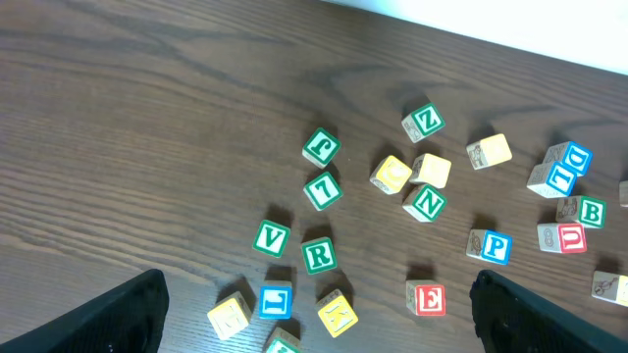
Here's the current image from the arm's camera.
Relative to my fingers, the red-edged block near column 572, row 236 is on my right.
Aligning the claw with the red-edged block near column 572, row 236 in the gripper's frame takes 277 millimeters right and 136 millimeters down.
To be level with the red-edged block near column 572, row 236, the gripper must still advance 207 millimeters.
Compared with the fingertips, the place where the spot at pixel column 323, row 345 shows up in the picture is lower.
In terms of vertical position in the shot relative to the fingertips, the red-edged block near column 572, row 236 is further up.
